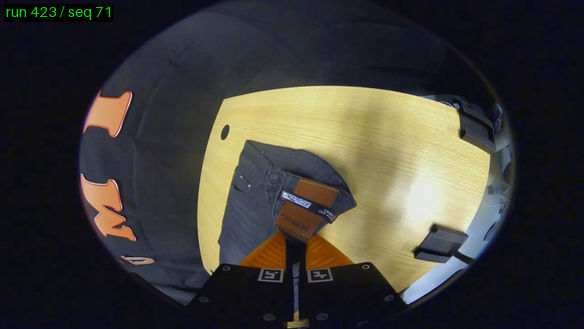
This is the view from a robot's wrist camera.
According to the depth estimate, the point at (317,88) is 0.25 m from the camera.
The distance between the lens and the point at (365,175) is 0.19 m.
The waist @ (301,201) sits 0.13 m from the camera.
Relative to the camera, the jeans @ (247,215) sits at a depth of 0.30 m.
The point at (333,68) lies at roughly 0.56 m from the camera.
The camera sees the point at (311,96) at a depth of 0.25 m.
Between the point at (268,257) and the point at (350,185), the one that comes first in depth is the point at (268,257).
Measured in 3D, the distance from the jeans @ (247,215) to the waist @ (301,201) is 0.22 m.
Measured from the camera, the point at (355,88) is 0.20 m away.
